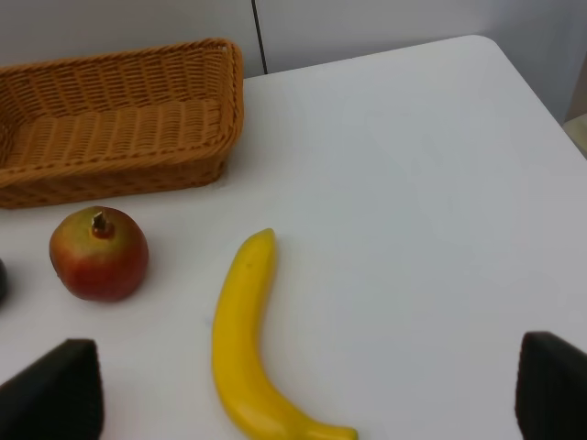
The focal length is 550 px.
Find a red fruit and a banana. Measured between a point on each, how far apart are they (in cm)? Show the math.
Red fruit: at (99, 256), depth ≈ 41.2 cm
Banana: at (243, 340), depth ≈ 39.3 cm
Difference in the image plane ≈ 12.3 cm
Depth difference = 41.2 - 39.3 = 1.9 cm
Total distance = sqrt(difference in the image plane^2 + depth difference^2) = sqrt(12.3^2 + 1.9^2) = 12.4 cm
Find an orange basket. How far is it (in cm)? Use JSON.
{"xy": [120, 169], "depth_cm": 47.9}
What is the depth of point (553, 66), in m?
0.71
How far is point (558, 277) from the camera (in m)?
0.42
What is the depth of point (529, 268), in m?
0.43
